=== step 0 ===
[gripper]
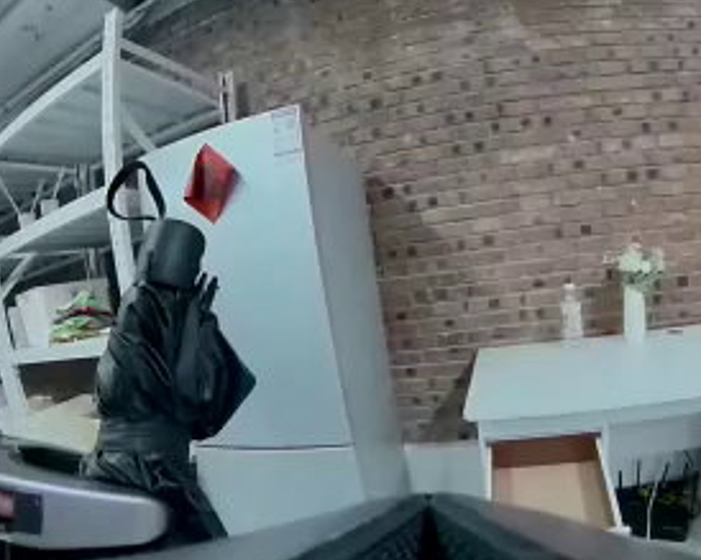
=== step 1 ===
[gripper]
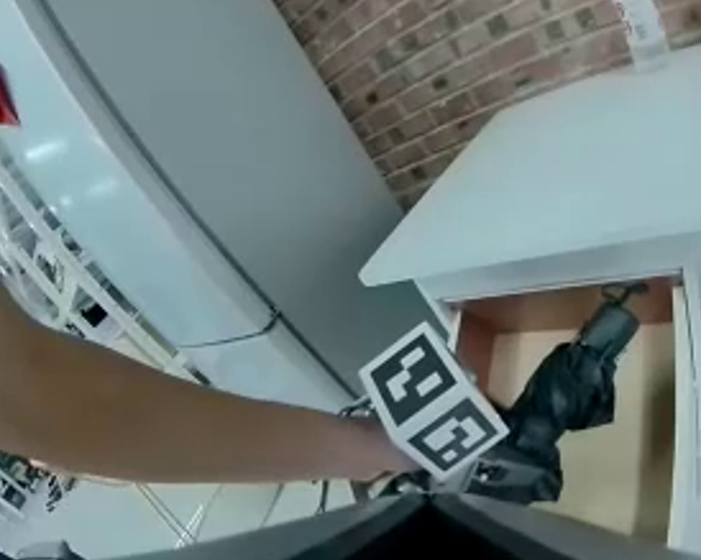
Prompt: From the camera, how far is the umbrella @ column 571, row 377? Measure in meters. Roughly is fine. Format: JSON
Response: {"result_m": 0.29}

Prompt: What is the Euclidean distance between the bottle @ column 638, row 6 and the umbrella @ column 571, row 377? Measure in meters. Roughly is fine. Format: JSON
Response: {"result_m": 0.56}

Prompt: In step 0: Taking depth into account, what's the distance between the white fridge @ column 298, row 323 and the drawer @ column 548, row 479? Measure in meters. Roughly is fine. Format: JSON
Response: {"result_m": 0.75}

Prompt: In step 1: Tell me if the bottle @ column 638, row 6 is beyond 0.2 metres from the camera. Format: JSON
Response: {"result": true}

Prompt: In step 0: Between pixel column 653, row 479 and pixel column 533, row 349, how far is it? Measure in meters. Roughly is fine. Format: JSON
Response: {"result_m": 0.74}

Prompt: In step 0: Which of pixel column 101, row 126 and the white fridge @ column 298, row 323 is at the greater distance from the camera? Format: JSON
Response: {"result": "pixel column 101, row 126"}

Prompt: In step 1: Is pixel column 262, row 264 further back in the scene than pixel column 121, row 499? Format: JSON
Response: {"result": false}

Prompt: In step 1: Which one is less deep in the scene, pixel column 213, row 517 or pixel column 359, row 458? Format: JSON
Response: {"result": "pixel column 359, row 458"}

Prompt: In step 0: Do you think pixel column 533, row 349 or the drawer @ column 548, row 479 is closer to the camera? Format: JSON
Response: {"result": "drawer @ column 548, row 479"}

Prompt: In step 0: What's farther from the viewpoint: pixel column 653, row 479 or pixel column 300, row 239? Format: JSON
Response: {"result": "pixel column 653, row 479"}

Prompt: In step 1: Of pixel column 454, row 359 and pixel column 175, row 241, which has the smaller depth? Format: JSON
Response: {"result": "pixel column 454, row 359"}

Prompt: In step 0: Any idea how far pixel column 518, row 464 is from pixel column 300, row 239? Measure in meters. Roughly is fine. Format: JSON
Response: {"result_m": 0.80}

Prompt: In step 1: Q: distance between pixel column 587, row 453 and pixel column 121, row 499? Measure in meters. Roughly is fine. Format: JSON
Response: {"result_m": 1.84}

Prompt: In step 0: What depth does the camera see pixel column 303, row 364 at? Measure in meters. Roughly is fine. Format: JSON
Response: {"result_m": 0.93}

